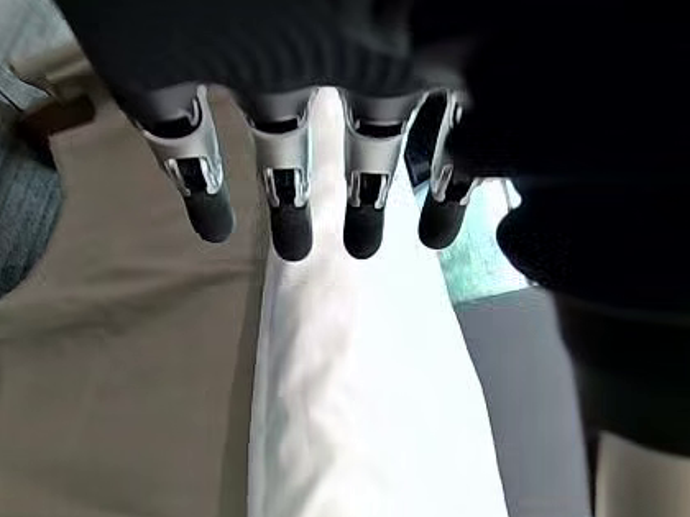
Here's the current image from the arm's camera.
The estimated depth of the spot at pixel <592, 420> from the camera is 6.4 cm.
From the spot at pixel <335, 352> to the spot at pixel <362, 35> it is 33.3 cm.
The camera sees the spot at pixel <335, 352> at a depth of 38.5 cm.
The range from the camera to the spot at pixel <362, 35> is 6.6 cm.
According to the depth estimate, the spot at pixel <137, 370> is 43.0 cm from the camera.
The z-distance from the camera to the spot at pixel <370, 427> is 36.4 cm.
